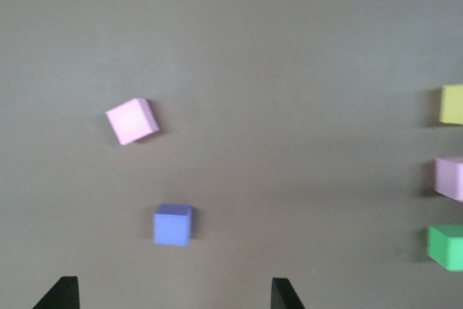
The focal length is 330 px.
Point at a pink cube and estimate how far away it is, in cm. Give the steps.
Position in the image: (131, 118)
Edges: (113, 129), (151, 112)
Size in pixels = √((151 − 113)² + (129 − 112)²) = 42 px
Actual size ≈ 7.5 cm
Depth = focal length × actual size / size in pixels = 330 × 7.5 / 42 = 58.9 cm
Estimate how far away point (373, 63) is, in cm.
55.8
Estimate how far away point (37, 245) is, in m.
0.70
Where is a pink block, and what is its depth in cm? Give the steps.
Position in the image: (449, 179)
Edges: (449, 157), (449, 196)
Size in pixels = 196 − 157 = 39 px
Actual size ≈ 6.6 cm
Depth = focal length × actual size / size in pixels = 330 × 6.6 / 39 = 55.8 cm
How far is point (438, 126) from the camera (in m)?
0.57
